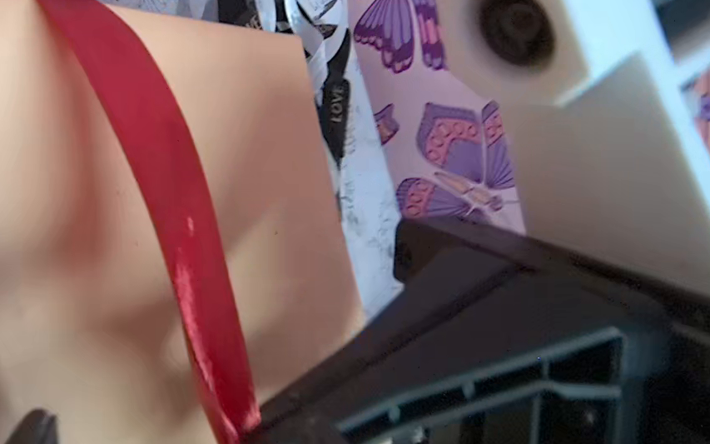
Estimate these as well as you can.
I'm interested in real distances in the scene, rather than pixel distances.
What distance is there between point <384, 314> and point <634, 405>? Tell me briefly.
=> Looks like 2 in.
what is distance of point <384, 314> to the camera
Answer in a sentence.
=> I'd estimate 6 in.
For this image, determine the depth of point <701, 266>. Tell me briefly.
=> Approximately 6 in.
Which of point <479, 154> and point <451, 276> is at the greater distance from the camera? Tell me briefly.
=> point <479, 154>
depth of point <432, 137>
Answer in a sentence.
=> The depth is 30 in.
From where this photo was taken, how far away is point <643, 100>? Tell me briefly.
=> Approximately 5 in.
